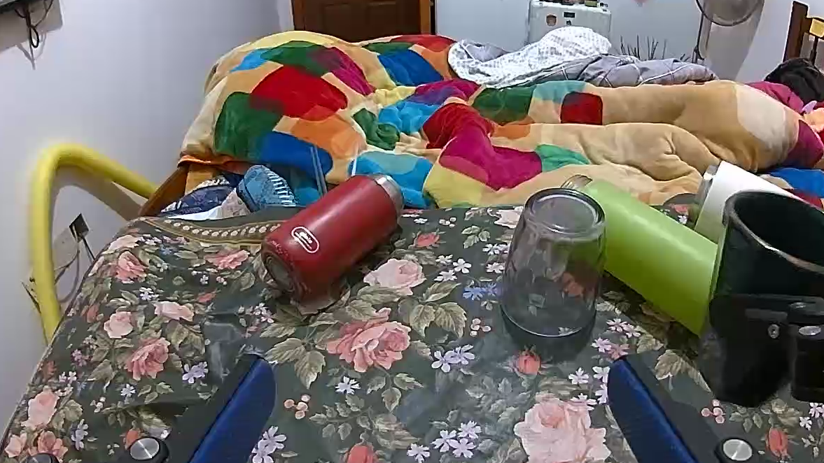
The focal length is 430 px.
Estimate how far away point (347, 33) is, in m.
2.547
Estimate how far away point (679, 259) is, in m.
0.267
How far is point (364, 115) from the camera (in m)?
0.771
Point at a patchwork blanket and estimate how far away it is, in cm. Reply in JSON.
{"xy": [294, 101], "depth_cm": 68.3}
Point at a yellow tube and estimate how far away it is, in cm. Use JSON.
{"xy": [88, 157], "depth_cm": 94.2}
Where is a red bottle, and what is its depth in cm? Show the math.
Pixel: (329, 236)
Edges: (310, 205), (360, 259)
Size in pixels = √((360 - 310)² + (259 - 205)²) = 74 px
Physical size ≈ 5.8 cm
Depth = focal length · physical size / size in pixels = 430 · 5.8 / 74 = 33.7 cm
